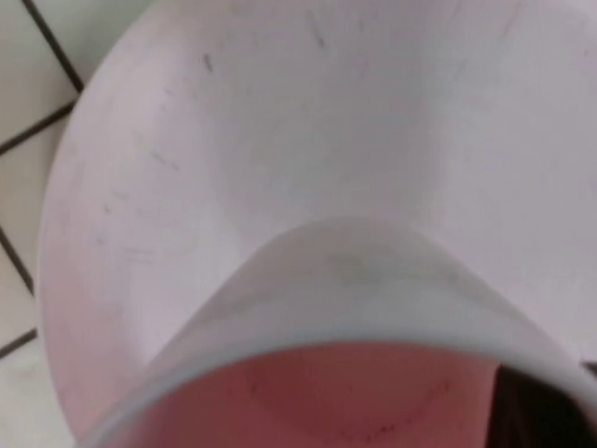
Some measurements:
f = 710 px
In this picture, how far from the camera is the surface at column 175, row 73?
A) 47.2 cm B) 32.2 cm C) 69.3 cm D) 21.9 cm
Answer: D)
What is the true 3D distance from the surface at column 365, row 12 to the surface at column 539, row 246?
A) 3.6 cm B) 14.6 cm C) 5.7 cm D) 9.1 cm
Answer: D)
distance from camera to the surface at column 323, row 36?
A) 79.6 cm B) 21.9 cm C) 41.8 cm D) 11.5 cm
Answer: B)
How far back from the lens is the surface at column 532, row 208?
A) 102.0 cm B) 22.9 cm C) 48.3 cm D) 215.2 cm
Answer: B)
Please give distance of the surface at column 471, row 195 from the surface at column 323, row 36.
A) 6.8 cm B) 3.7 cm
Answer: A)
